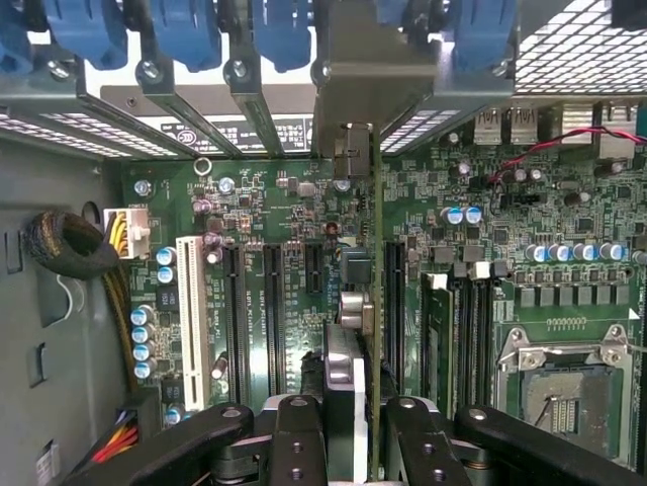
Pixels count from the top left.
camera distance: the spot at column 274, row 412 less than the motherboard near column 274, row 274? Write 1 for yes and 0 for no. 1
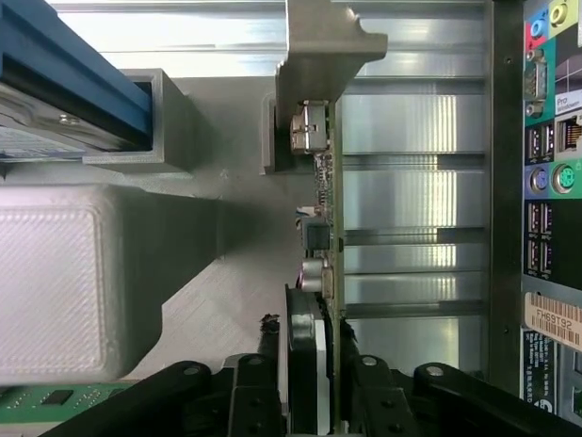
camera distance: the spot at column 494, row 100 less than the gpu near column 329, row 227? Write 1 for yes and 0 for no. 0
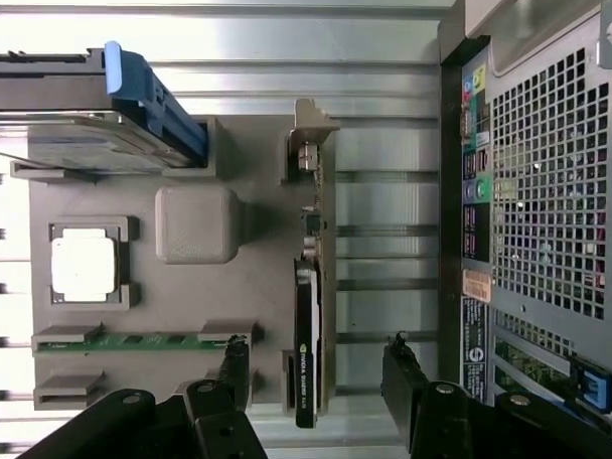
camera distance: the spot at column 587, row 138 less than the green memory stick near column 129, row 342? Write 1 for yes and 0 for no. 1
